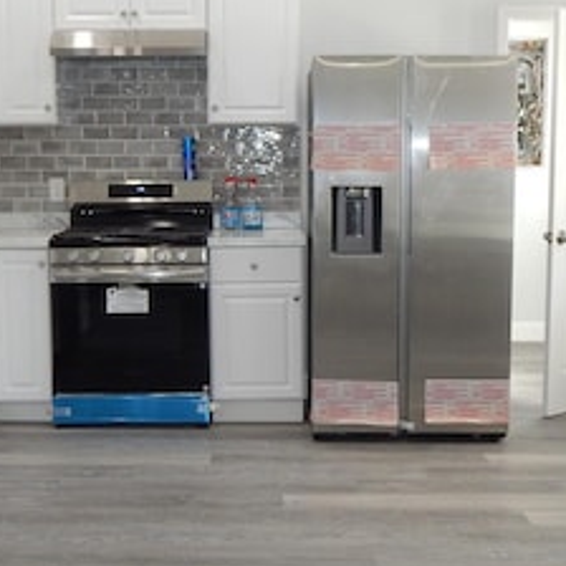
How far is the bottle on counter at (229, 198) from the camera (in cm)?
530.1
